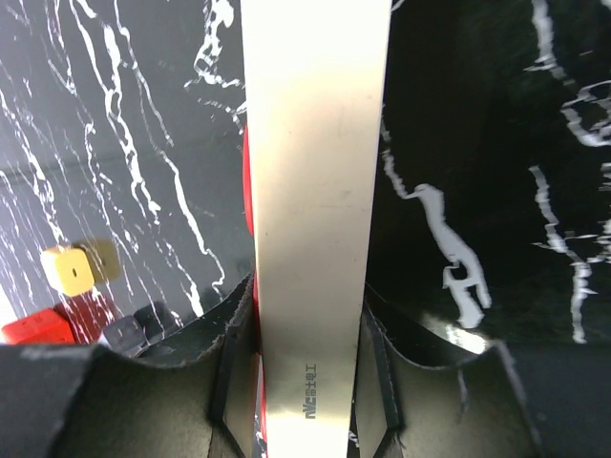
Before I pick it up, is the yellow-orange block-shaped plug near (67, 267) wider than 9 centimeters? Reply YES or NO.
NO
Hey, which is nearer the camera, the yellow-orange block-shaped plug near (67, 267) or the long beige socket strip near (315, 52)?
The long beige socket strip
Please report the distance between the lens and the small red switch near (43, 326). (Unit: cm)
Roughly 47.2 centimeters
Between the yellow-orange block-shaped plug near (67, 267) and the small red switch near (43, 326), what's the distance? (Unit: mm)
Roughly 192 millimeters
